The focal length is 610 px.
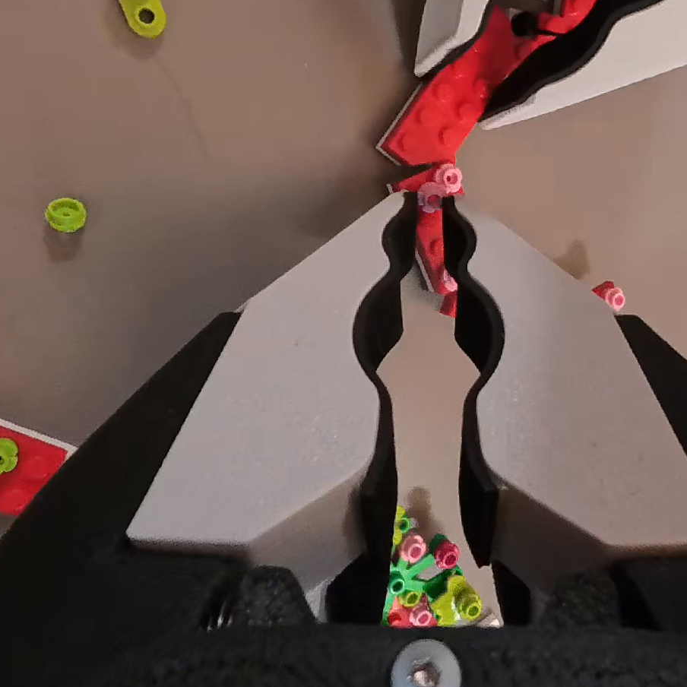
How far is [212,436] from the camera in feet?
0.268

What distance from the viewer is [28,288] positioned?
0.485 ft

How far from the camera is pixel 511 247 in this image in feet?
0.354

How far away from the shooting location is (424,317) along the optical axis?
0.177 metres

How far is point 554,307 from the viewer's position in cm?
9.4

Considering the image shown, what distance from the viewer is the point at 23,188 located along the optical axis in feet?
0.462

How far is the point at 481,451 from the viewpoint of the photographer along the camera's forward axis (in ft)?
0.246

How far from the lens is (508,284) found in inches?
3.92

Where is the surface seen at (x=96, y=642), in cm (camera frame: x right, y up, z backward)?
(-2.1, -2.6, -6.5)

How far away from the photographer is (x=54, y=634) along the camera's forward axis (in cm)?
6.6

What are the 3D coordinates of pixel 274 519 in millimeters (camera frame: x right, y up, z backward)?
(-6, -18, -72)
